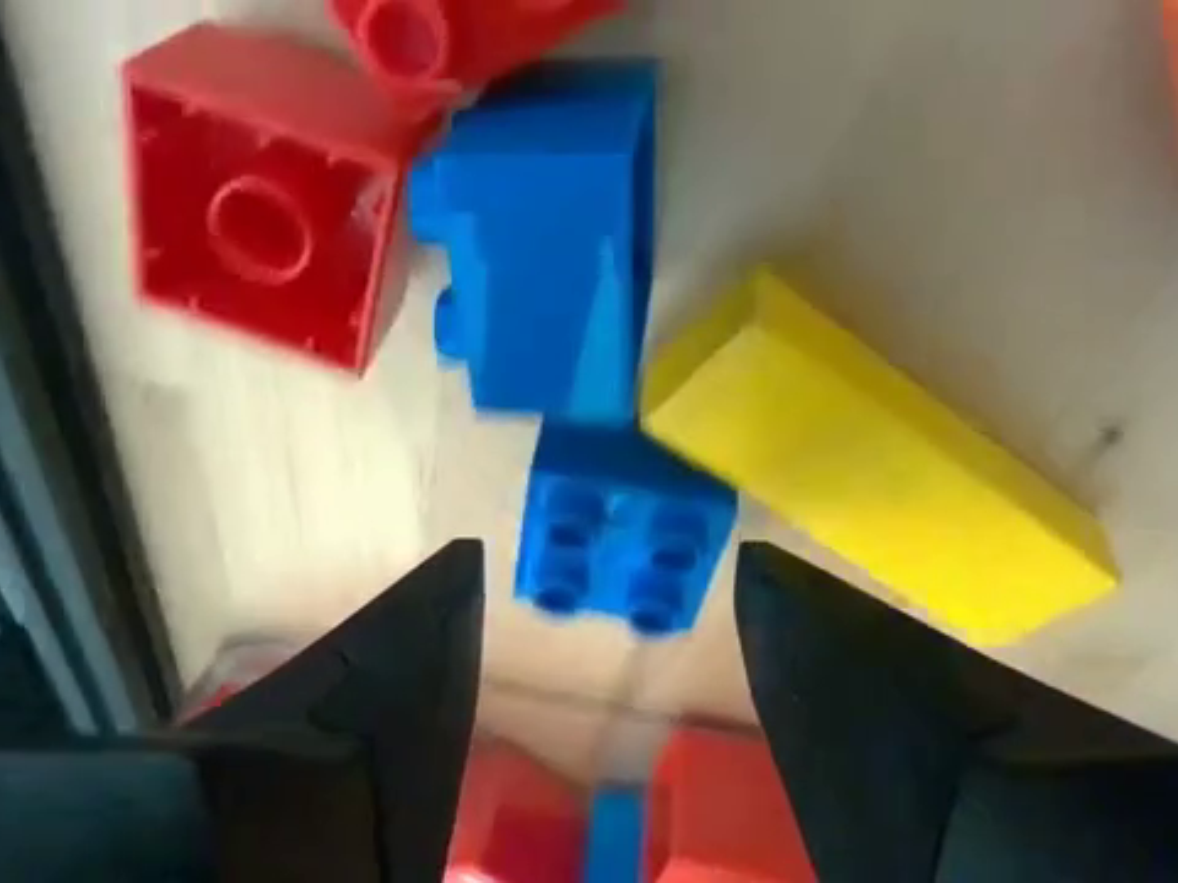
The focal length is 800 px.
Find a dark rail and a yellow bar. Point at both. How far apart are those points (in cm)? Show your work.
Dark rail: at (23, 369), depth ~ 12.9 cm
Yellow bar: at (867, 454), depth ~ 10.8 cm
Offset across the image ~ 13.0 cm
Depth offset = 12.9 - 10.8 = 2.1 cm
Total distance = sqrt(offset across the image**2 + depth offset**2) = sqrt(13.0**2 + 2.1**2) = 13.2 cm
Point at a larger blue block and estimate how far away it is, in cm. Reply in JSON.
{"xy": [546, 234], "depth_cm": 7.5}
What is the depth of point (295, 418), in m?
0.145
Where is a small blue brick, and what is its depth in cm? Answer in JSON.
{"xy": [624, 526], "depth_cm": 11.5}
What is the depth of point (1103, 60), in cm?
8.6
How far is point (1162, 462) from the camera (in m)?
0.119
